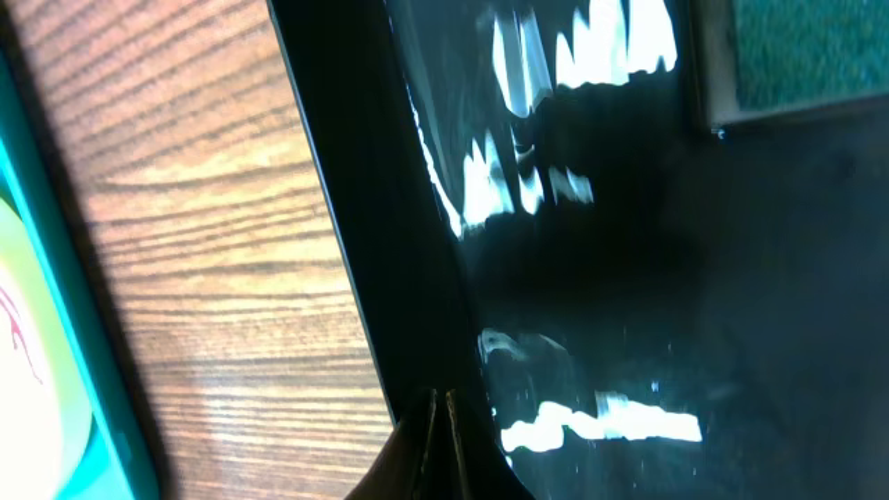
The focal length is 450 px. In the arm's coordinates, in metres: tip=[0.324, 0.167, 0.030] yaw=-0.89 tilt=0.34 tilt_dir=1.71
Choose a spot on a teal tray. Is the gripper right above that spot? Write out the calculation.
Teal tray: pixel (118, 464)
Going straight down, the gripper lands at: (479, 335)
Gap right in the image ≈ -0.136 m
Gap up in the image ≈ -0.066 m
Image right, in the arm's axes = (cos(yaw), sin(yaw)) = (cos(-0.89), sin(-0.89)) = (0.629, -0.777)
Image up, in the arm's axes = (-sin(yaw), cos(yaw)) = (0.777, 0.629)
Move = gap right × image right + gap up × image up = -0.136 × (0.629, -0.777) + (-0.066) × (0.777, 0.629) = (-0.137, 0.064) m
New position = tip + move = (0.324, 0.167) + (-0.137, 0.064) = (0.187, 0.231) m
Distance to move = √((-0.137)² + 0.064²) = 0.151 m
Lined up (within 0.02 m)? 0.151 ≥ 0.02, so no
